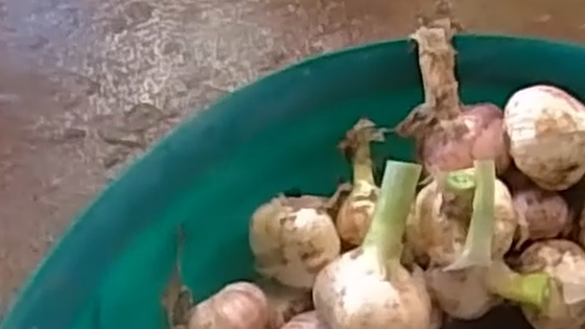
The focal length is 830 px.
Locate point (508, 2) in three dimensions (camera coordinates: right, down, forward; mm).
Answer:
(192, -144, 733)

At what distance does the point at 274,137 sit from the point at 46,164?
0.235 meters

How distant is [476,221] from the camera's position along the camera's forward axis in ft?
1.408

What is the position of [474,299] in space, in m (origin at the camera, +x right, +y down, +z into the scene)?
(0.103, 0.076, 0.468)

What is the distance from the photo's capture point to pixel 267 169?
48.7 cm

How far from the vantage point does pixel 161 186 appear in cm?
44.6

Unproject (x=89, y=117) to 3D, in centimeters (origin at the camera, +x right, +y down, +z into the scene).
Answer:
(-16.2, -3.7, 65.6)

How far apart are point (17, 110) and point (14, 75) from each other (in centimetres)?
3.5

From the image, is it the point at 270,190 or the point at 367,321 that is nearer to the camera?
the point at 367,321

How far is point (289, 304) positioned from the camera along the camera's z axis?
49.7 cm

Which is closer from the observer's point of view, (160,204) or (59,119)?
(160,204)

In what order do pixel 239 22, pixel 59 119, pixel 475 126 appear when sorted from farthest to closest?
pixel 239 22
pixel 59 119
pixel 475 126

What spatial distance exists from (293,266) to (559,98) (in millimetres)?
177

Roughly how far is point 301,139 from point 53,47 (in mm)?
299

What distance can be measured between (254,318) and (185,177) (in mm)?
88

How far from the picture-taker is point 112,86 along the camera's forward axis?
2.209ft

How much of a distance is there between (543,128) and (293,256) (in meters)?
0.156

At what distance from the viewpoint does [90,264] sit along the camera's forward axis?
0.421 m

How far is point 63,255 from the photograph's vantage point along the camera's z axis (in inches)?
16.14

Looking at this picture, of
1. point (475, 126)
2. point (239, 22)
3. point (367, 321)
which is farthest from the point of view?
point (239, 22)

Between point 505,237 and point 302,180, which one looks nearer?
point 505,237

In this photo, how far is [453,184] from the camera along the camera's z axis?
400 millimetres

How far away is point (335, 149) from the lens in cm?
50.0
